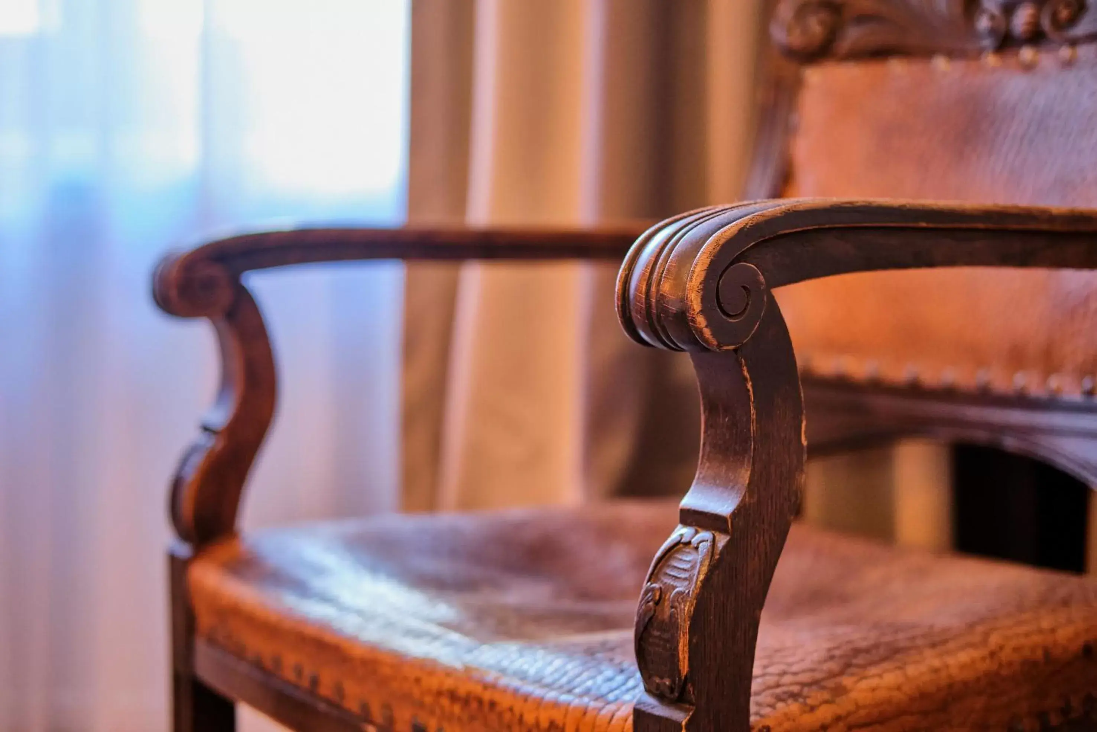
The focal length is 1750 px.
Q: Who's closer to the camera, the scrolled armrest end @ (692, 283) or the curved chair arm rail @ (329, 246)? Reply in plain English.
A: The scrolled armrest end is nearer the lens.
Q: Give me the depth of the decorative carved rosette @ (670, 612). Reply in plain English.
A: The depth is 94 cm.
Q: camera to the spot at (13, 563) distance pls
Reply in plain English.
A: 184 cm from the camera.
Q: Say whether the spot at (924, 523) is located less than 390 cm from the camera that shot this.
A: yes
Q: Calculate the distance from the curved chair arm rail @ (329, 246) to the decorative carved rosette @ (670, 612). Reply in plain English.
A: ~54 cm
